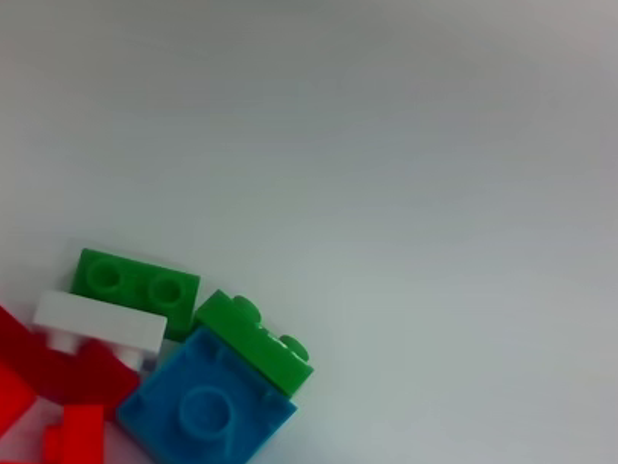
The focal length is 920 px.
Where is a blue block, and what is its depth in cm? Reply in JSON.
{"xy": [204, 414], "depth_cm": 22.6}
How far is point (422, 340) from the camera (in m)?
0.25
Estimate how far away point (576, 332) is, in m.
0.25
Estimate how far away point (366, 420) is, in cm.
23.8
